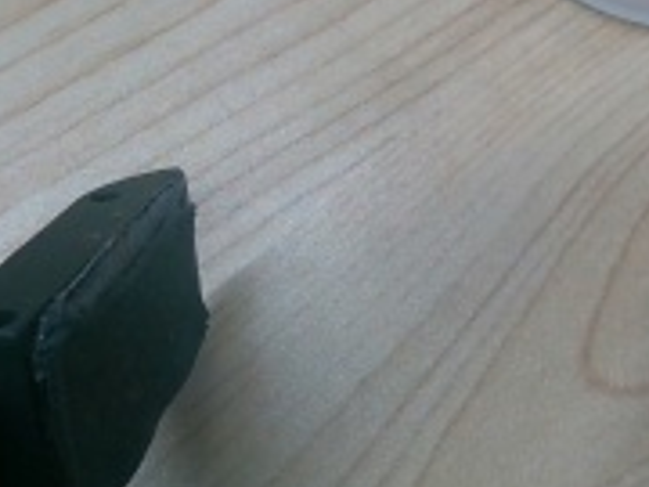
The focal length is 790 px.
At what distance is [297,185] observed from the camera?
0.115 metres

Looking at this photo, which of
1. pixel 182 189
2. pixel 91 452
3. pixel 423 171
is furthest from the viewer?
pixel 423 171

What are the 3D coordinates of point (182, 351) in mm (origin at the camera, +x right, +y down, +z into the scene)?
(-17, 13, 99)

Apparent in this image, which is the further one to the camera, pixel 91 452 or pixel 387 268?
pixel 387 268

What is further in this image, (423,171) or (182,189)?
(423,171)

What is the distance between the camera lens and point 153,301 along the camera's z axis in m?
0.082

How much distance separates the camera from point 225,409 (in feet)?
0.340

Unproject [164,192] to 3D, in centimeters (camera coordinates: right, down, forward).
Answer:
(-1.7, -0.5, 8.8)

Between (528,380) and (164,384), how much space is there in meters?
0.045

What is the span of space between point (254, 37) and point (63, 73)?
0.097ft

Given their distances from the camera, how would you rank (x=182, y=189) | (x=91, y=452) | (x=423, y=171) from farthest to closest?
(x=423, y=171) → (x=182, y=189) → (x=91, y=452)

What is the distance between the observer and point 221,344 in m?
0.107

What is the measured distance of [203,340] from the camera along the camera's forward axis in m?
0.108

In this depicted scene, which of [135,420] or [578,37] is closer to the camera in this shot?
[135,420]

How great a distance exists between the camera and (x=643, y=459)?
0.307 ft

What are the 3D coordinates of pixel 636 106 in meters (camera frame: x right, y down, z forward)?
(0.048, -0.021, 0.114)

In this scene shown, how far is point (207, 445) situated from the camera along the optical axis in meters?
0.102

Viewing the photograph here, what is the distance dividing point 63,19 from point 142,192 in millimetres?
57

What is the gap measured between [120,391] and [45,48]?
7.4 centimetres

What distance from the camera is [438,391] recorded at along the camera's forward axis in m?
0.101

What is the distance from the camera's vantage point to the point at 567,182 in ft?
0.361
